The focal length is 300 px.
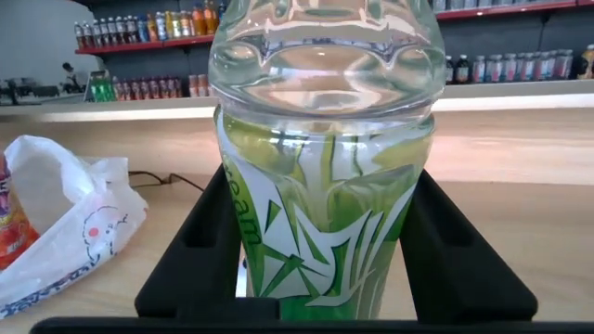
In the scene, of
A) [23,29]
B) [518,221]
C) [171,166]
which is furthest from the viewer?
[23,29]

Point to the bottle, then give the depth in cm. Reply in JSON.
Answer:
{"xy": [324, 110], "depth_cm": 7.5}

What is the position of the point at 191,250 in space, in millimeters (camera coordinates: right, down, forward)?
(-28, 21, 80)

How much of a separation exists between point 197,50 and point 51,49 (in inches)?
93.41

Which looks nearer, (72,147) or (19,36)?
(72,147)

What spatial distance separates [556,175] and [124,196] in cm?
72.9

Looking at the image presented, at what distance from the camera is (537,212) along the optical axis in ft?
1.551

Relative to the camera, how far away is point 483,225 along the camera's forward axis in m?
0.452

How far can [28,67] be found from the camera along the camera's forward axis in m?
3.485

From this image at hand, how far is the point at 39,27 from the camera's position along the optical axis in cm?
323.5

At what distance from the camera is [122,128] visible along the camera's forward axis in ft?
2.322

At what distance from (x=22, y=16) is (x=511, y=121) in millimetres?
4523

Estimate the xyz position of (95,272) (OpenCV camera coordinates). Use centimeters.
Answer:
(-27.5, 13.9, 40.9)

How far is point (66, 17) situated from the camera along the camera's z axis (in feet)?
10.179

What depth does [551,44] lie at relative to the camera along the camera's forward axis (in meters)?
1.713

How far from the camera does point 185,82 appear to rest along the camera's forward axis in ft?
7.262

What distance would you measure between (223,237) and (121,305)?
358mm

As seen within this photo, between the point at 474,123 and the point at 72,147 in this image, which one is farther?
the point at 72,147
